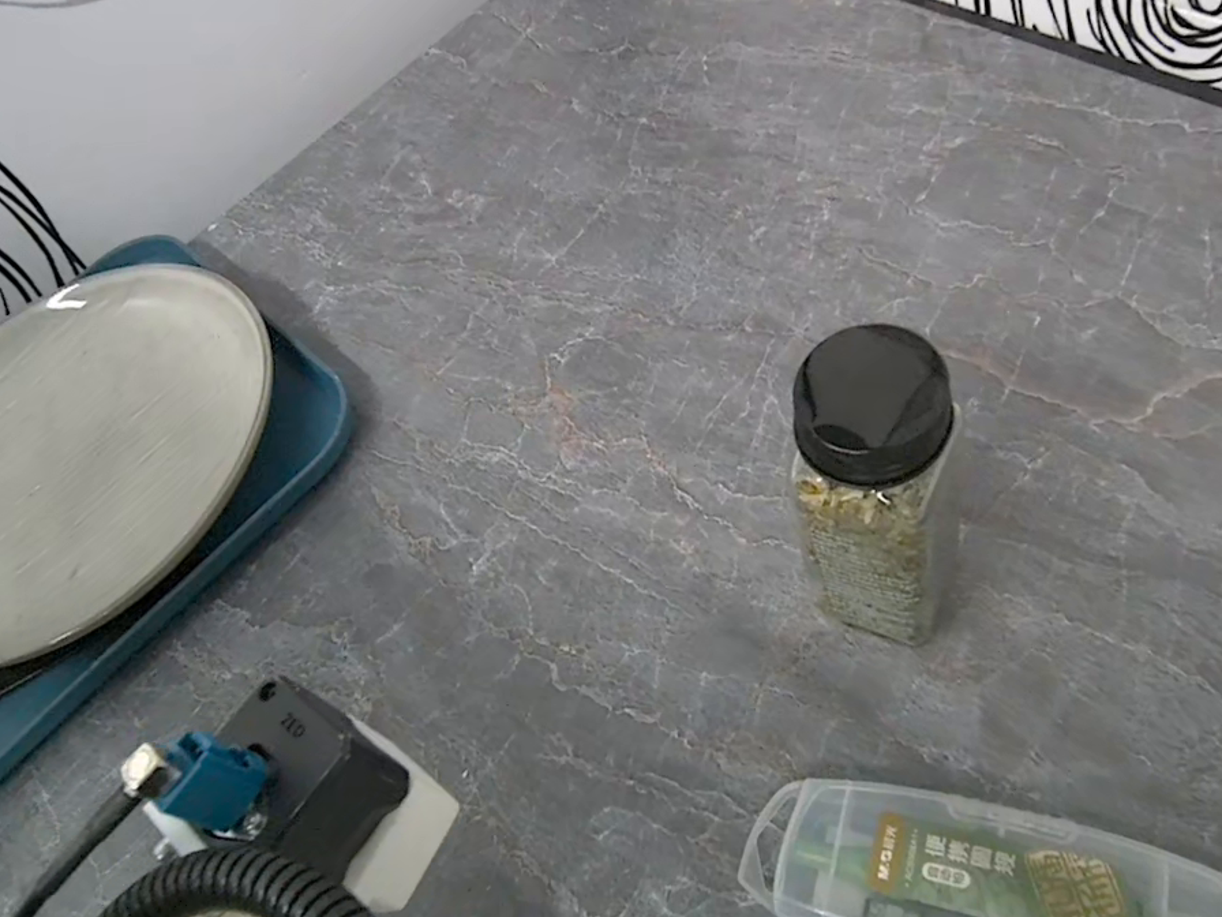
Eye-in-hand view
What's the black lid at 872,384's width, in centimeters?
4.0
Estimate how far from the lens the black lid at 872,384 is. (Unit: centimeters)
24.0
